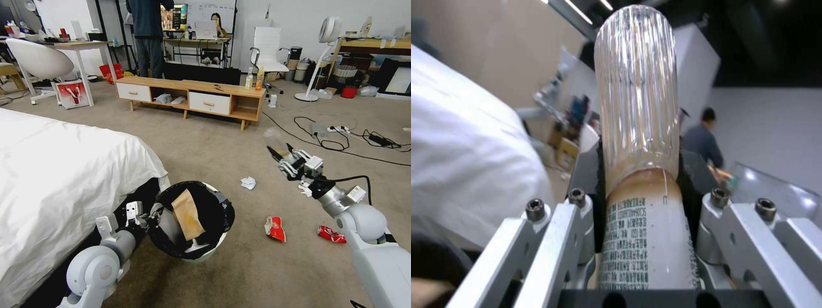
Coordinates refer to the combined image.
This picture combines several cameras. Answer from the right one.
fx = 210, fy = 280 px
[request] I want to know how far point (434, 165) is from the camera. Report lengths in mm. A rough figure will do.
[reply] 449 millimeters
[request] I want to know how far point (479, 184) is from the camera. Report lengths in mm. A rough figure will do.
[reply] 498 millimeters
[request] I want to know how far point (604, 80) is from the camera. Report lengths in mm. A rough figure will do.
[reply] 110 millimeters
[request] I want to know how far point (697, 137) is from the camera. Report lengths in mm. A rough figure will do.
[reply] 2633 millimeters
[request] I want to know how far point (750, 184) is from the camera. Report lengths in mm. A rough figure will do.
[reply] 3682 millimeters
